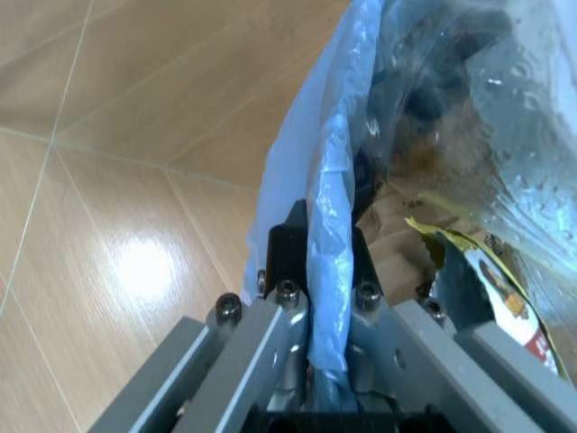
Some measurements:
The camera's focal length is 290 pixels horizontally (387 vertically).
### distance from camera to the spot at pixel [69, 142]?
539 millimeters

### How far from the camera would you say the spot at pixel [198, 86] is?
608 millimeters

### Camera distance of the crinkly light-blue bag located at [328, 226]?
90 millimeters

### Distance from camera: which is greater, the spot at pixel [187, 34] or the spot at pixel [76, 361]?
The spot at pixel [187, 34]

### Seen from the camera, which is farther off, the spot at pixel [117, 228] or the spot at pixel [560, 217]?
The spot at pixel [117, 228]

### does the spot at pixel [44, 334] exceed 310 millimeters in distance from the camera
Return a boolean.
True

